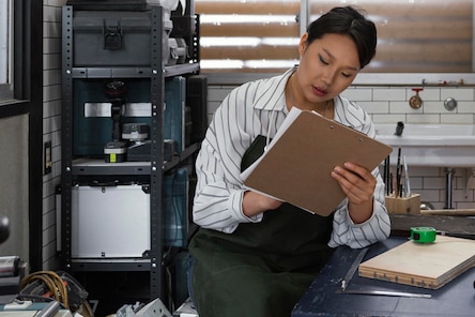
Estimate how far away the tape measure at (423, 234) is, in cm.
296.1
